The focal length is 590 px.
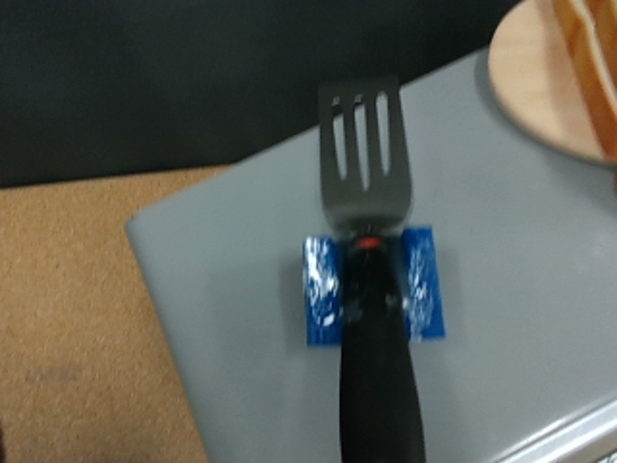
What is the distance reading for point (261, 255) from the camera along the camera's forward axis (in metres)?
0.270

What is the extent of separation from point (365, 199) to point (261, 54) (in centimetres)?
24.7

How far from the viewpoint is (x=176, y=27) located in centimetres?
44.3

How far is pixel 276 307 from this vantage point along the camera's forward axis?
25.8 centimetres

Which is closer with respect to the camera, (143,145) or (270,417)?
(270,417)

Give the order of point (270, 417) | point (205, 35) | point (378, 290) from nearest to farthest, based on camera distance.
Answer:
point (378, 290) → point (270, 417) → point (205, 35)

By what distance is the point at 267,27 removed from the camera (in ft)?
1.471

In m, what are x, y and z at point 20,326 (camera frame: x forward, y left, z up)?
(0.547, 0.274, -0.089)

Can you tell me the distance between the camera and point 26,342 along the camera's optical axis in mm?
540

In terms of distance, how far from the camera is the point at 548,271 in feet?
0.818

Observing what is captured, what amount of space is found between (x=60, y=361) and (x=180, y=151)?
220 millimetres

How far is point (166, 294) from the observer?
0.884 ft

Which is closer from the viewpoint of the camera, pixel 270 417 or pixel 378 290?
pixel 378 290

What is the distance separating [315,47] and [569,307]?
0.307 meters

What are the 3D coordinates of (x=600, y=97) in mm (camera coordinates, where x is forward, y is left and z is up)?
(251, -119, 56)

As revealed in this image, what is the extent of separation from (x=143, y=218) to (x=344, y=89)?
0.120 m

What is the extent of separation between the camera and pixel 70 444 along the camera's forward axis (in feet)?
1.623

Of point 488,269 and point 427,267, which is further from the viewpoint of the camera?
point 488,269

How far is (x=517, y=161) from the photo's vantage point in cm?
27.4

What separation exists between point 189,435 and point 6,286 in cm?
23.8

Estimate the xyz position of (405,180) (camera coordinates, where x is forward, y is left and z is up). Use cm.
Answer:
(27.5, -4.1, 2.3)

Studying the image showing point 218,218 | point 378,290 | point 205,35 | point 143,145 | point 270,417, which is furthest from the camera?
point 143,145

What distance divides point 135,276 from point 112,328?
0.169 ft
